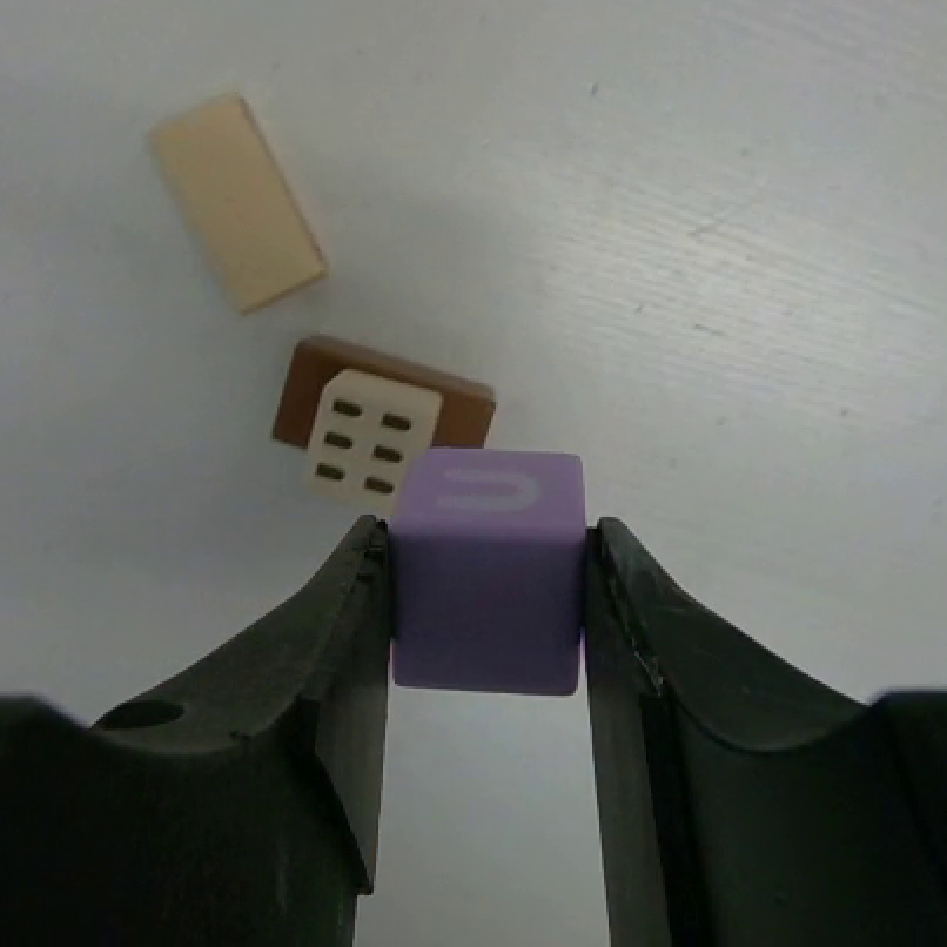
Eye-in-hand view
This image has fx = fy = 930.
Taking its longest dimension, the light tan block at column 224, row 177 measures about 5.9 cm.
The distance separating the dark brown block at column 318, row 358 and the purple block at column 492, row 522 is roughly 14.1 cm.
The photo places the purple block at column 492, row 522 at a depth of 13.3 cm.
In camera coordinates, the dark brown block at column 318, row 358 has a depth of 26.2 cm.
